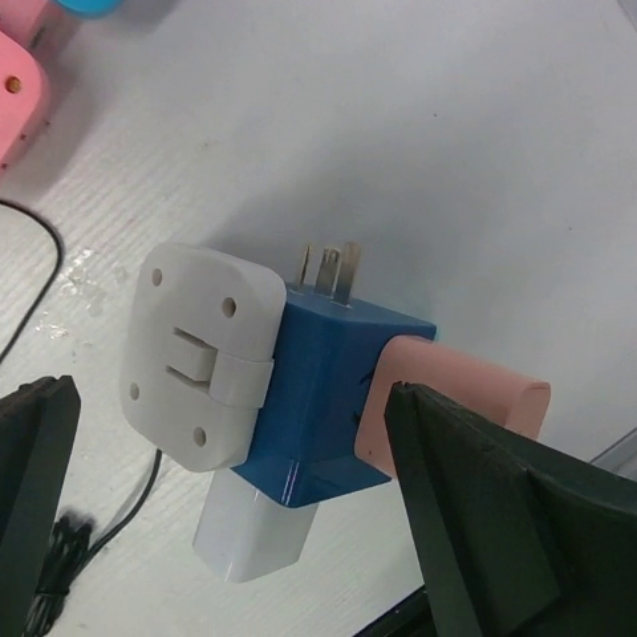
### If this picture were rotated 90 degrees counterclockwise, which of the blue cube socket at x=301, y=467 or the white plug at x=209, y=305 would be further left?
The white plug

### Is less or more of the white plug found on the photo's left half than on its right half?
More

